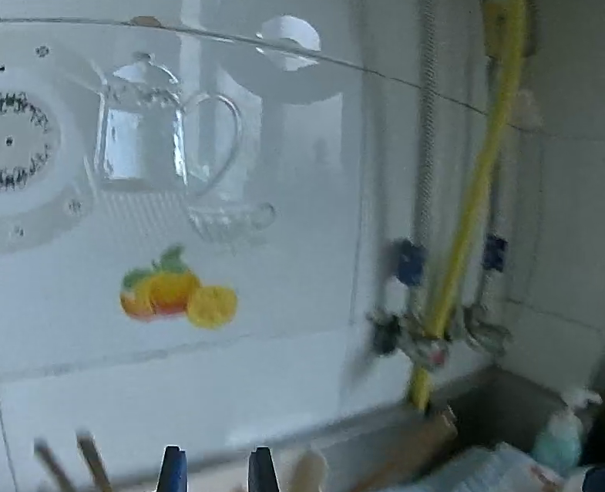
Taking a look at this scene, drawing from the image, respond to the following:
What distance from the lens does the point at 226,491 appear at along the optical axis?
0.325 m

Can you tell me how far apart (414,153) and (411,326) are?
0.597 ft

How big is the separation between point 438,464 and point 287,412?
0.287 m

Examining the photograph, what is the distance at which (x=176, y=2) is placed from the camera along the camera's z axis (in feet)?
1.051

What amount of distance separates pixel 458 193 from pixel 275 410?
0.332m

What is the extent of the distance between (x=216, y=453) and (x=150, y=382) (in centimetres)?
10.3

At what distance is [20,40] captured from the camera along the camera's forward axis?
256 mm

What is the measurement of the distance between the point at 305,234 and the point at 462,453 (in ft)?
1.313

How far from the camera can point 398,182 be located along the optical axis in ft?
1.596

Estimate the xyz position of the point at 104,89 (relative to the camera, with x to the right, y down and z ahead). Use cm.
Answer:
(-13.0, -11.4, 29.8)

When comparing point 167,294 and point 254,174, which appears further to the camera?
point 254,174

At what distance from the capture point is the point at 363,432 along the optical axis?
475 mm

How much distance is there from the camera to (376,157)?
0.462 meters

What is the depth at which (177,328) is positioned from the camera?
14.02 inches

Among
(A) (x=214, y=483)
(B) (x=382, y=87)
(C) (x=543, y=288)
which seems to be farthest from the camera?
(C) (x=543, y=288)

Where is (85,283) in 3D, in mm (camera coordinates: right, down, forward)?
(-150, 23, 306)

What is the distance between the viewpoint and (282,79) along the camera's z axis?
38.6 centimetres

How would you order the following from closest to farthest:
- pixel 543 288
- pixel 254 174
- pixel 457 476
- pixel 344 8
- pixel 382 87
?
pixel 254 174 < pixel 344 8 < pixel 382 87 < pixel 457 476 < pixel 543 288

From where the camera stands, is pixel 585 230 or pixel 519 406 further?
pixel 519 406

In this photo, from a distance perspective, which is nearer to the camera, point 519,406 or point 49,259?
point 49,259

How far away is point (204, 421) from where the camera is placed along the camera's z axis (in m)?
0.382

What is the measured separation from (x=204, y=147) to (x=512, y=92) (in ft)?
1.052

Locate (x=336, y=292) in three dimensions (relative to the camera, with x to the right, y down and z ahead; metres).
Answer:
(0.033, 0.044, 0.453)
